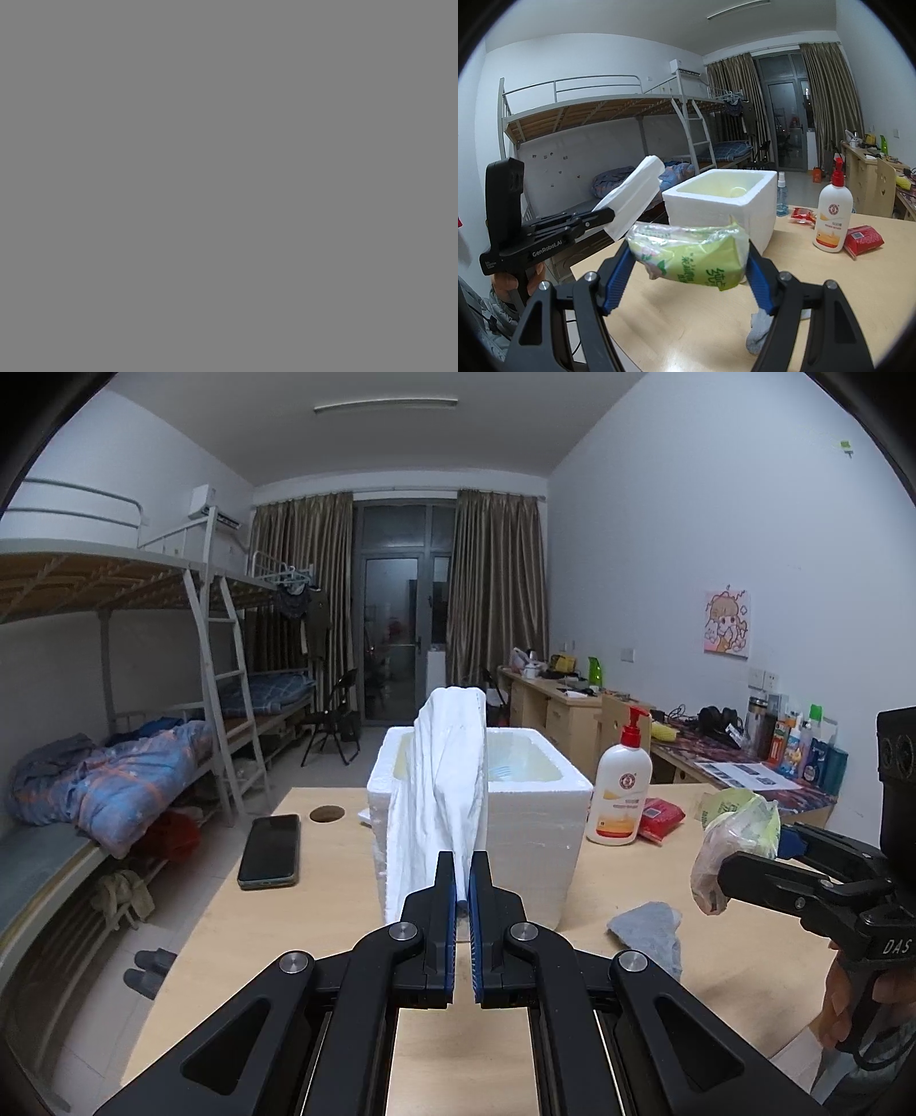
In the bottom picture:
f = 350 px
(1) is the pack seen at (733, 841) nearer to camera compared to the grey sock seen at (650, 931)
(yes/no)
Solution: Yes.
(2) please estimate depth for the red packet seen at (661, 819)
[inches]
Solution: Approximately 18.6 inches.
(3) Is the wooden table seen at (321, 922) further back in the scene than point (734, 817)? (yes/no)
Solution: Yes.
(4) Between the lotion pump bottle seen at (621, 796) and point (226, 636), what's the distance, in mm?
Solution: approx 3825 millimeters
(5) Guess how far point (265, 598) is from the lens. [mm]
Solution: About 2431 millimeters from the camera.
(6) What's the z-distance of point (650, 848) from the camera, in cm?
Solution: 46.2 centimeters, roughly.
